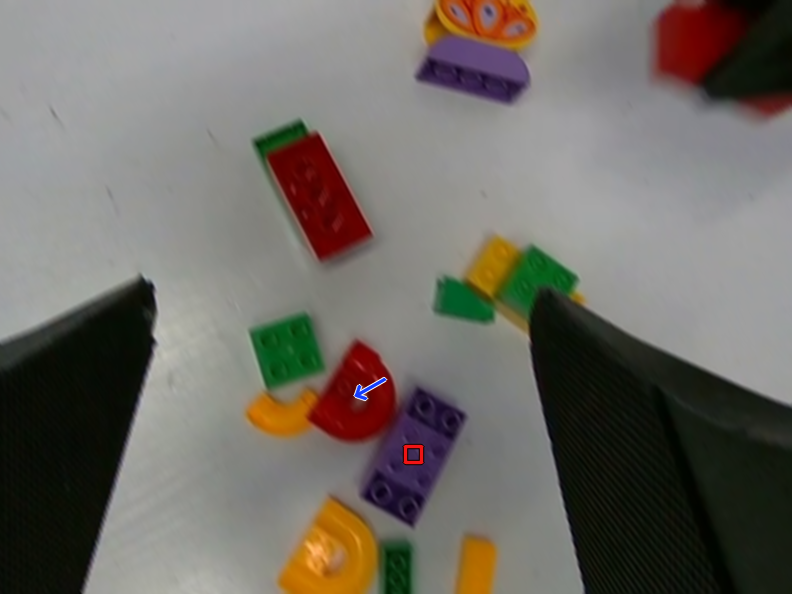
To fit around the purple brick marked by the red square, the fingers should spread 3 cm.
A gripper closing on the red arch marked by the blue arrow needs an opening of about 4 cm.
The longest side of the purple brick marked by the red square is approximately 6 cm.
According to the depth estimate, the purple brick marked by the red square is 34 cm from the camera.
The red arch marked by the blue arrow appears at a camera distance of 35 cm.
